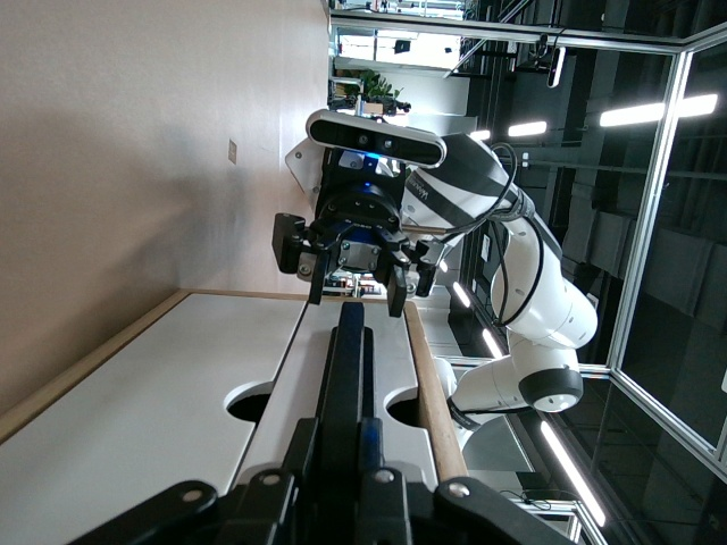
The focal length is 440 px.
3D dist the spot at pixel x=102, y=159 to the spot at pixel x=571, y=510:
213.8 cm
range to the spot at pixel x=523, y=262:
59.6 cm
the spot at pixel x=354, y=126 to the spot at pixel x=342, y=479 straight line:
25.7 cm
